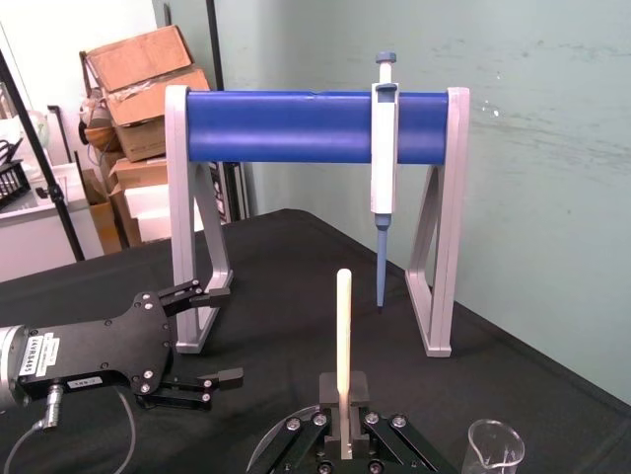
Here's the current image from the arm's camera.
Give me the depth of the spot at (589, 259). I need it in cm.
~62.9 centimetres.
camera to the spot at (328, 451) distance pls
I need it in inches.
~5.6 inches.
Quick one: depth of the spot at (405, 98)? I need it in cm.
~37.5 centimetres.
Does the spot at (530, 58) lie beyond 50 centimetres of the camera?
Yes.
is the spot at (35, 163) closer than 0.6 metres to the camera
No.
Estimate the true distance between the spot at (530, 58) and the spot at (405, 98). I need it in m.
~0.386 metres.
